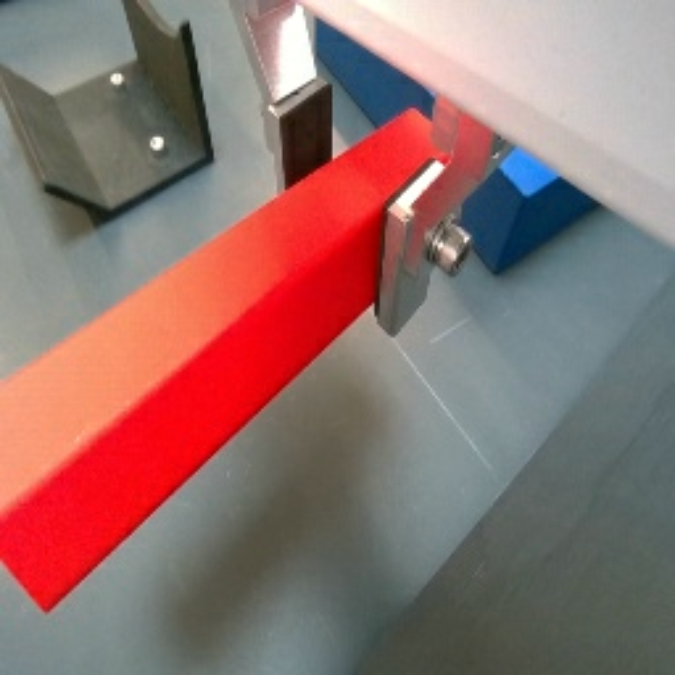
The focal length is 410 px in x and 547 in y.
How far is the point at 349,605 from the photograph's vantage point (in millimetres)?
178

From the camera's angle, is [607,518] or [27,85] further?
[27,85]

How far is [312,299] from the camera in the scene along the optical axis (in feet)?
0.398

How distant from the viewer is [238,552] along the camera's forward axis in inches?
7.34

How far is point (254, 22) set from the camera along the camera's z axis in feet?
0.440

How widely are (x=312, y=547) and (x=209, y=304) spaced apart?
115 mm

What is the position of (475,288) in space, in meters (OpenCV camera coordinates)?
(0.091, -0.023, 0.255)

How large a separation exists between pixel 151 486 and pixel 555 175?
0.231m

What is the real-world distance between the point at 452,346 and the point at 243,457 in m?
0.125

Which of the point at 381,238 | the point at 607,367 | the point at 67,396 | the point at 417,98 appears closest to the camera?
the point at 67,396

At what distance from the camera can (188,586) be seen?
17.9 centimetres

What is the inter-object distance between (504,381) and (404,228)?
140mm

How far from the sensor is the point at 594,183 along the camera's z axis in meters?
0.063

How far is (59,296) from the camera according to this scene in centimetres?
24.5

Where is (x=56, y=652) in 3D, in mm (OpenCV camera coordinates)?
(-112, 97, 168)

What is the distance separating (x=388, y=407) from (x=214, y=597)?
10.8 centimetres

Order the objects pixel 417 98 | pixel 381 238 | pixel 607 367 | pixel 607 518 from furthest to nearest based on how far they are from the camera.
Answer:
pixel 417 98 > pixel 607 367 > pixel 607 518 > pixel 381 238

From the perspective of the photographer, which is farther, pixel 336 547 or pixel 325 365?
pixel 325 365

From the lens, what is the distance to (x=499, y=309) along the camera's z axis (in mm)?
249

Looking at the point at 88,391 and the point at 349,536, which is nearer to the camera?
the point at 88,391

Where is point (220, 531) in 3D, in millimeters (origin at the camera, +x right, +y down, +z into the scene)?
(-51, 68, 190)

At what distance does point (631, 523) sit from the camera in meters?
0.148

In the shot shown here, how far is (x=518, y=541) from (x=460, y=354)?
88mm
